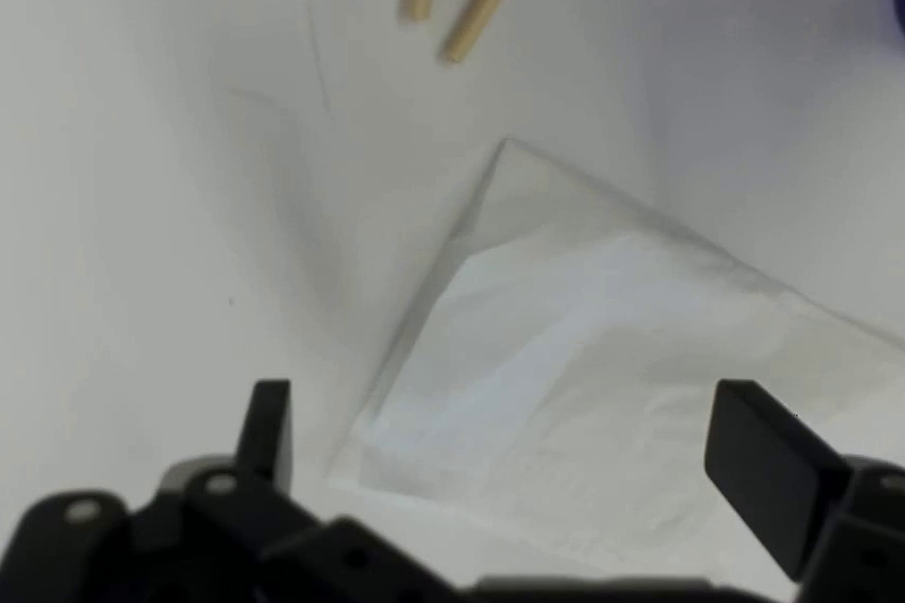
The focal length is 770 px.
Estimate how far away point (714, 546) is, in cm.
28.4
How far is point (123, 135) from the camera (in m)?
0.189
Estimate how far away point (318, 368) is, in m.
0.224
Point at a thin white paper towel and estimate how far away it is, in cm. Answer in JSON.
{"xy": [584, 317], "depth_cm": 23.7}
